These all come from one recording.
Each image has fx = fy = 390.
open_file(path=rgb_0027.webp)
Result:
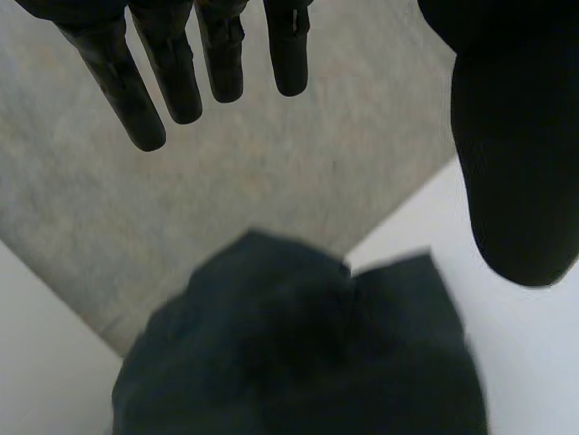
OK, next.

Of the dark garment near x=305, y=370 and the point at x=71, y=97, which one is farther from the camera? The point at x=71, y=97
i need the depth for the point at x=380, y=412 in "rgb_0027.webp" 175 millimeters
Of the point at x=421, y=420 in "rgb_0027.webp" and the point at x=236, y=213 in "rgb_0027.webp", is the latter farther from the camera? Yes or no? Yes
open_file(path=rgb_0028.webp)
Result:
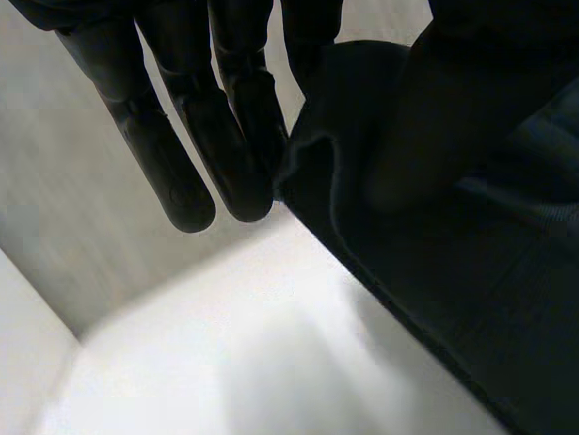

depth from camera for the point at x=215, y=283 506 millimeters
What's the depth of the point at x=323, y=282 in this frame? 396 millimeters
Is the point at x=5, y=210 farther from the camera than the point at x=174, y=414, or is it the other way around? The point at x=5, y=210
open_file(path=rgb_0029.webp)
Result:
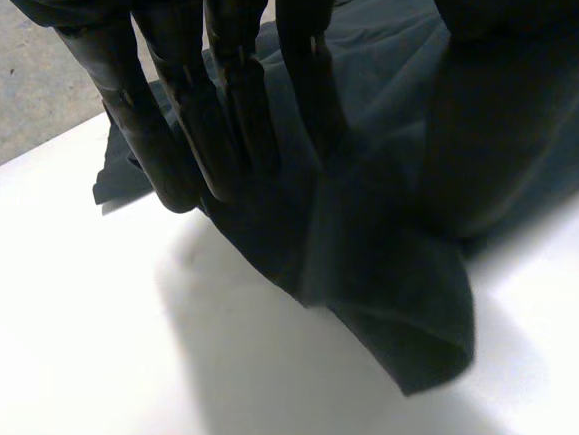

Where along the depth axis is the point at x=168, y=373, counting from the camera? 199 millimeters
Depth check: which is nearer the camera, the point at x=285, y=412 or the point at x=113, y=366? The point at x=285, y=412
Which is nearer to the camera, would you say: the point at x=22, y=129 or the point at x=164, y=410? The point at x=164, y=410
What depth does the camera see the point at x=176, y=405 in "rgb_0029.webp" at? 186 millimeters
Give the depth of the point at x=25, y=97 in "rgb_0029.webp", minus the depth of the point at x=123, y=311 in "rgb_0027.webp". 87 millimeters
